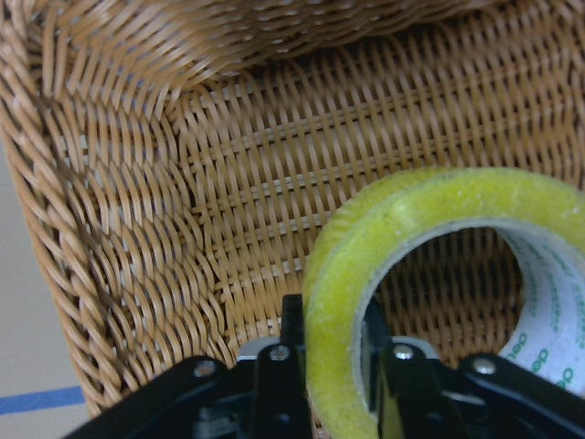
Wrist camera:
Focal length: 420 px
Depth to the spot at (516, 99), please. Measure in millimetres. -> 197
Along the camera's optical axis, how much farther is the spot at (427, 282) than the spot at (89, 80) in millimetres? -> 31
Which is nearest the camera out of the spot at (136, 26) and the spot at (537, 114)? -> spot at (136, 26)
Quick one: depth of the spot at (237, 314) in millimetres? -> 209
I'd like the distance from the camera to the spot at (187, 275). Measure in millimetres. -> 205
